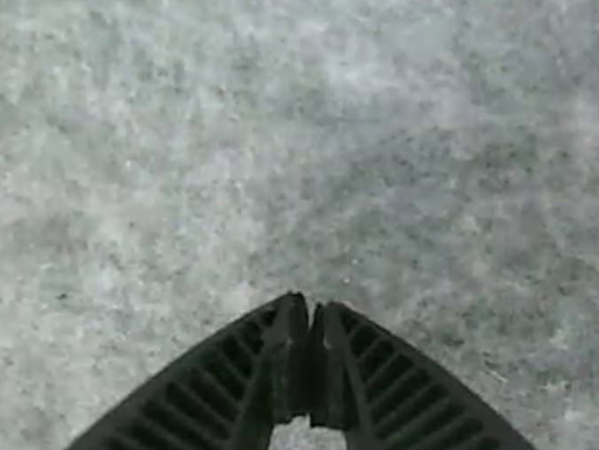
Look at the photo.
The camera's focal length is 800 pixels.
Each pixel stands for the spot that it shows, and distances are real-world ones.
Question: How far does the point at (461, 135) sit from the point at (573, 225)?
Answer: About 2.5 cm apart.

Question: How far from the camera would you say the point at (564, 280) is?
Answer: It's 13.5 cm away.

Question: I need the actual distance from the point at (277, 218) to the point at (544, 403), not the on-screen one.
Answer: About 5.6 cm, straight-line.

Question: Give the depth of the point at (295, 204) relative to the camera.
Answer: About 13.4 cm.

